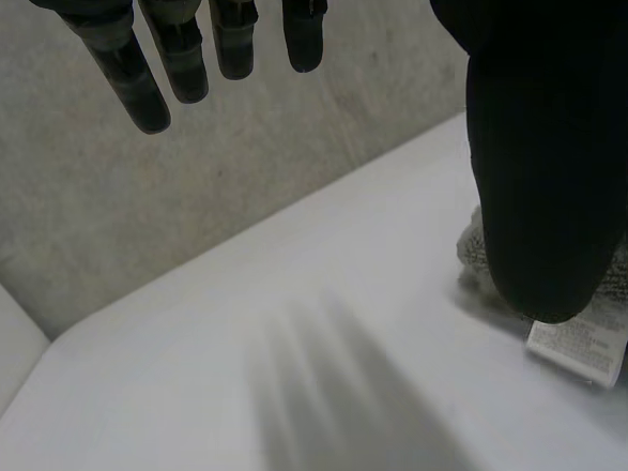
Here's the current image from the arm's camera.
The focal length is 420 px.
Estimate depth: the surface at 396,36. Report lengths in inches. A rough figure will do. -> 20in from the camera.
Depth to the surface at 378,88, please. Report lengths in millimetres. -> Somewhere near 522mm.
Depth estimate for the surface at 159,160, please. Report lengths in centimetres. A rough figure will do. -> Somewhere near 48cm.
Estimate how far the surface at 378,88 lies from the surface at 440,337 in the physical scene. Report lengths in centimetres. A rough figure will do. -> 37cm or so.
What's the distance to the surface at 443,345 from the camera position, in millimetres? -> It's 231mm away.
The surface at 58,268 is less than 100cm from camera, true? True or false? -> True.
